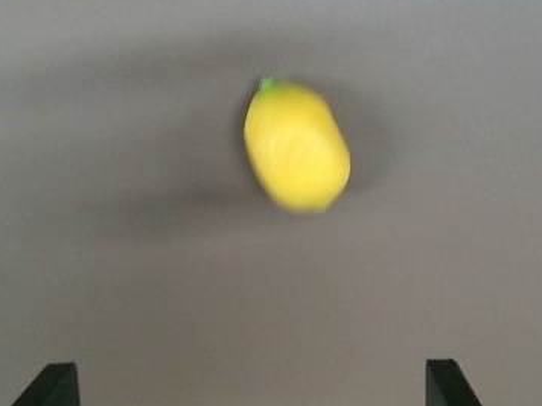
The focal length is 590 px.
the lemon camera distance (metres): 0.365
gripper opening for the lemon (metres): 0.061
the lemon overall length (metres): 0.094
